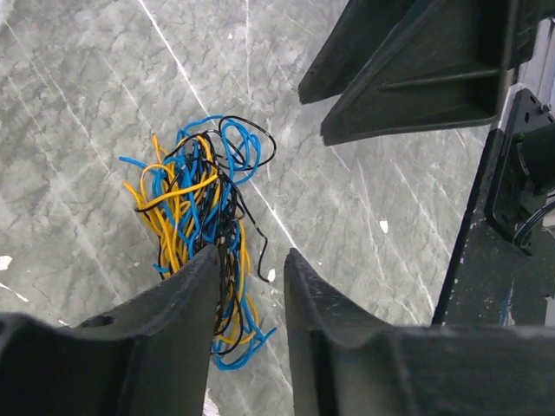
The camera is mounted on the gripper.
Report the depth value at the spot at pixel (216, 74).

Around 25.5 cm.

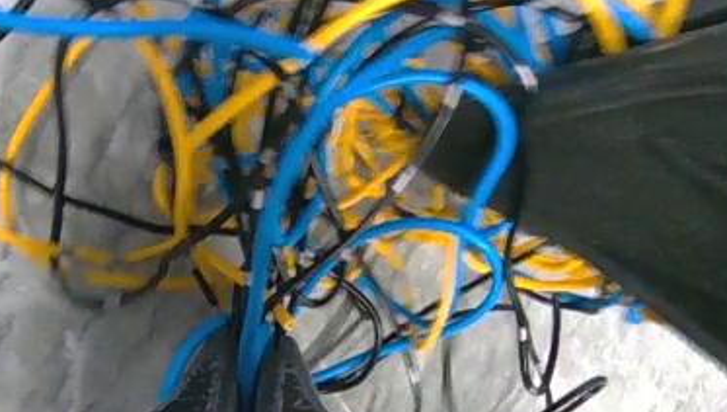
Report the depth value at the spot at pixel (127, 332).

Around 13.9 cm.

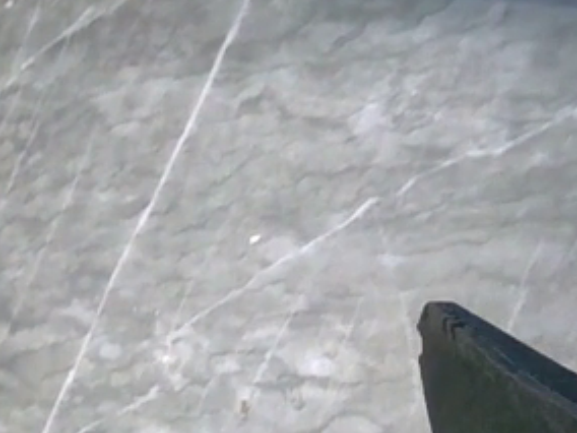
Report the depth value at the spot at pixel (313, 31).

Around 33.0 cm.

